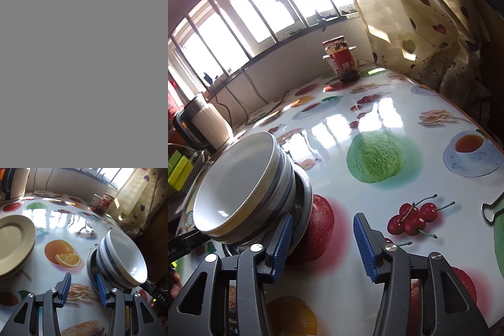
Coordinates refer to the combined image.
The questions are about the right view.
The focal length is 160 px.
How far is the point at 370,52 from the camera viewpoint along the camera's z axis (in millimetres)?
530

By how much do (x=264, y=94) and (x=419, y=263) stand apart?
764mm

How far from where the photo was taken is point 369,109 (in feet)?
0.862

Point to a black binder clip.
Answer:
[503, 204]

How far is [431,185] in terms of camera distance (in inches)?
5.31

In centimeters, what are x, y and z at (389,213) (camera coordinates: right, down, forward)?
(5.0, 4.1, 13.6)

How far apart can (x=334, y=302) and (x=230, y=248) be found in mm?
114

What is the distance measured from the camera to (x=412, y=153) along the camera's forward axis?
0.553ft

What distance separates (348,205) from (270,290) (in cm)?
12.4

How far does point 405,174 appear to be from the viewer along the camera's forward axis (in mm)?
156

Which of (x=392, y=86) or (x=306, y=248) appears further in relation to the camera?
(x=392, y=86)

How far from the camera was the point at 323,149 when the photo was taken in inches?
9.17

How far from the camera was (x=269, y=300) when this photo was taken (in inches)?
4.28

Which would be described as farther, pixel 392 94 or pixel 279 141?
pixel 279 141

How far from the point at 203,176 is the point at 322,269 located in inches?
20.58

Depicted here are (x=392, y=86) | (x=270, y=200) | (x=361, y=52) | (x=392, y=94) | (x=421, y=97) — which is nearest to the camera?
(x=270, y=200)

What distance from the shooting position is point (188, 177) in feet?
1.411

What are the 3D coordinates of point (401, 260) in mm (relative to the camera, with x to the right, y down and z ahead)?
(33, 45, 64)
